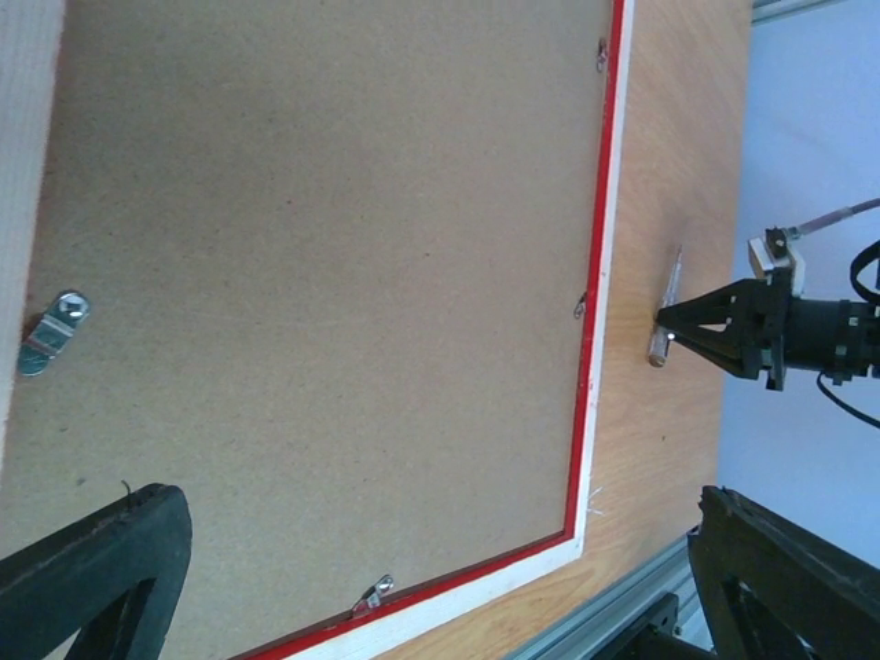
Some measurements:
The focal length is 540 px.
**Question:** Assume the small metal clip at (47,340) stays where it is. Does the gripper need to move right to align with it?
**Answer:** No.

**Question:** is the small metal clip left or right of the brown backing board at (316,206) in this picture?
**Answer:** Left.

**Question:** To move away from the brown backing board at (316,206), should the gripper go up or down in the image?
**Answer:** Down.

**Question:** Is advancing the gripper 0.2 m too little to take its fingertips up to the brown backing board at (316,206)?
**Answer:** No.

